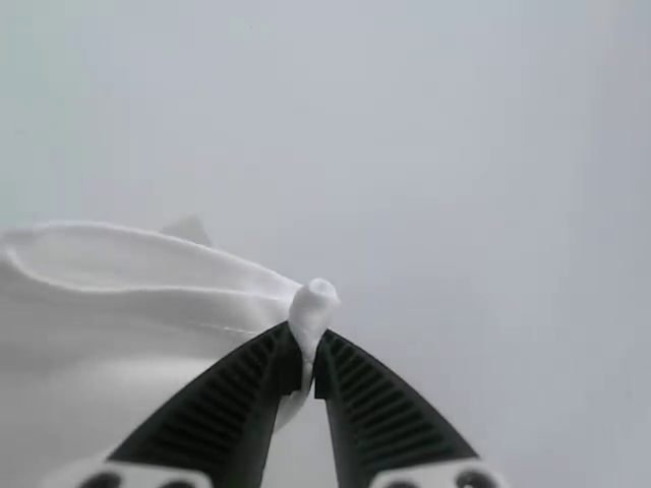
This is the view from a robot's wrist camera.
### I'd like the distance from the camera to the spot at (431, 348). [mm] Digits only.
266

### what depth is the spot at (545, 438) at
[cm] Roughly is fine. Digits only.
28

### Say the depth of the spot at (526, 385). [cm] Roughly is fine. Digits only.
28

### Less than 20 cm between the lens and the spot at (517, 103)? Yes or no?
no

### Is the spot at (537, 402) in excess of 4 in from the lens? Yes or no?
yes

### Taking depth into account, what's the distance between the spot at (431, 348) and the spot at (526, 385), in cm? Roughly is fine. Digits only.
7

